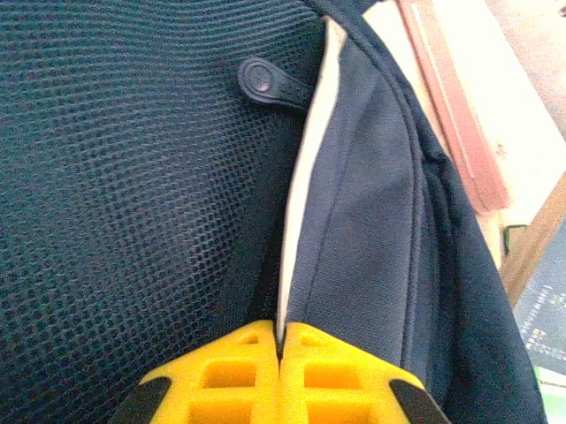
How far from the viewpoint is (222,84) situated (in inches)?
3.84

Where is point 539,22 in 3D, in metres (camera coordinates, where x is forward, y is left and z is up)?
(0.433, -0.329, 0.242)

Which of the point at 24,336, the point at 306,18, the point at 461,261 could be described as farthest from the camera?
the point at 461,261

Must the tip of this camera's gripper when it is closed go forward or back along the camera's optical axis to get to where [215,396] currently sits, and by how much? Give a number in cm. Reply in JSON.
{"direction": "back", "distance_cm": 3.5}

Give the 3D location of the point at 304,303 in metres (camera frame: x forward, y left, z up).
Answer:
(0.096, -0.008, -0.024)

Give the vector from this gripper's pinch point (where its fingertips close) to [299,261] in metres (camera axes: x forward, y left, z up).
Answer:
(0.001, -0.005, 0.022)

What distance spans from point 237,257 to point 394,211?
2.31 inches

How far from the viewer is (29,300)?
2.60 inches

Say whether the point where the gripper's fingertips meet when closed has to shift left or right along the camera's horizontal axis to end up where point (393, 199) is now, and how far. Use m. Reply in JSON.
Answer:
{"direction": "right", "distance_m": 0.039}

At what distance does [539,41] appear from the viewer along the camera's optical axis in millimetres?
447

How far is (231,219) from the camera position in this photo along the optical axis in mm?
92

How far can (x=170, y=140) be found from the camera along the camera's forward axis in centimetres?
8.6

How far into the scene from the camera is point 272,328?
0.282ft

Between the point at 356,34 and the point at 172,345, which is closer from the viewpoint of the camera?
the point at 172,345

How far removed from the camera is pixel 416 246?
11.7 cm

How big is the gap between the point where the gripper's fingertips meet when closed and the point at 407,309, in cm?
4.5

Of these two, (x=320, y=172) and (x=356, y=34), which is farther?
(x=356, y=34)

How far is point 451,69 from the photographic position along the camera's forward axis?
9.93 inches

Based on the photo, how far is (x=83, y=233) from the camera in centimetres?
7.2

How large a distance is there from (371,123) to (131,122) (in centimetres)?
7.9

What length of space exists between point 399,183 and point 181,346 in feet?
0.29

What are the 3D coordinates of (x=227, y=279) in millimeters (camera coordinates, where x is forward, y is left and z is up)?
(88, 13, -16)

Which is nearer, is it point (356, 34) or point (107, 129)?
point (107, 129)

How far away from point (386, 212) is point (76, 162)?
91 mm

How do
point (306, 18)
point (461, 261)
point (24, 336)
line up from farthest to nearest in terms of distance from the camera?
1. point (461, 261)
2. point (306, 18)
3. point (24, 336)

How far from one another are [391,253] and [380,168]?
2.9cm

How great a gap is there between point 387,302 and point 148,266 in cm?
7.2
